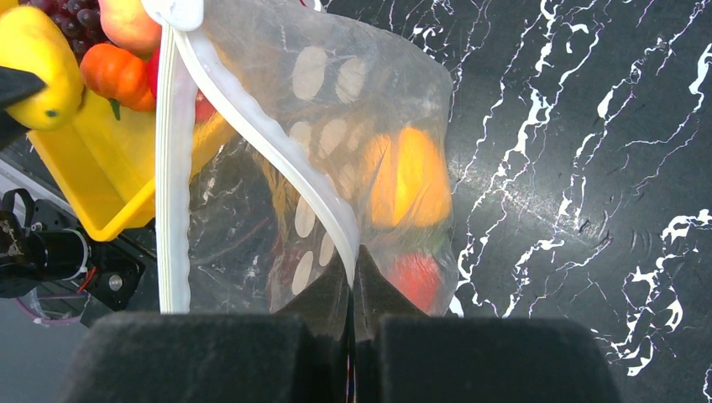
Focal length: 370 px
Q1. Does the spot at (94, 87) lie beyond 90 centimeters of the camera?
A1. no

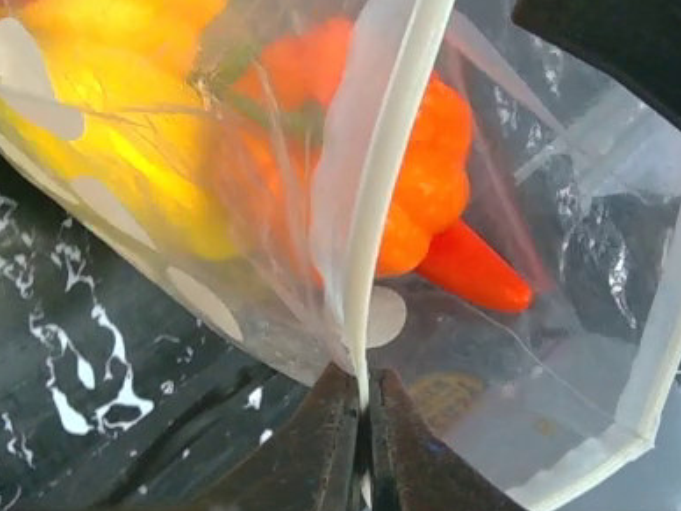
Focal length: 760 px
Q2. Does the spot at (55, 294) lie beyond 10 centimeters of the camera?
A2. yes

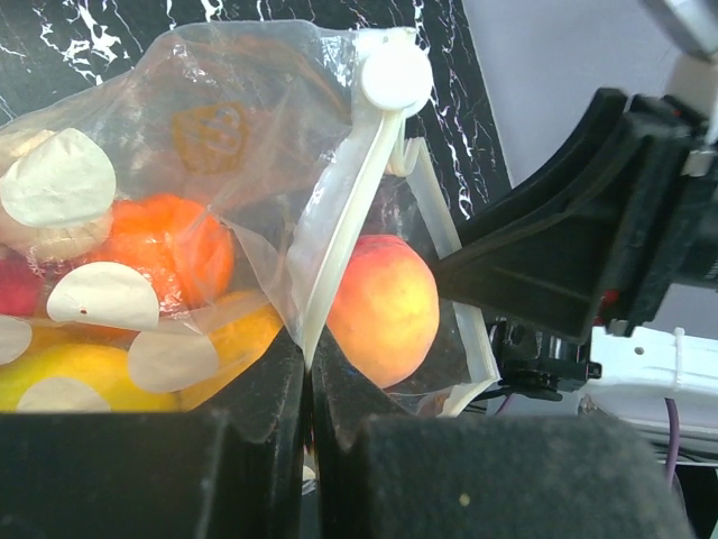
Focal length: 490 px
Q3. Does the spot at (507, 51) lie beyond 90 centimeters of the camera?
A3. no

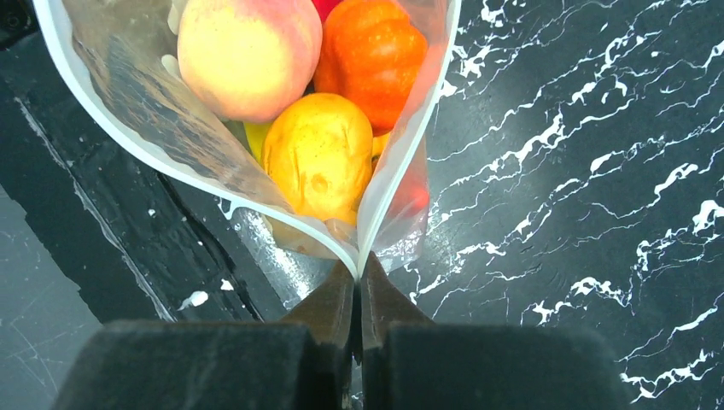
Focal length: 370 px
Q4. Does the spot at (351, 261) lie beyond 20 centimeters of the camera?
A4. no

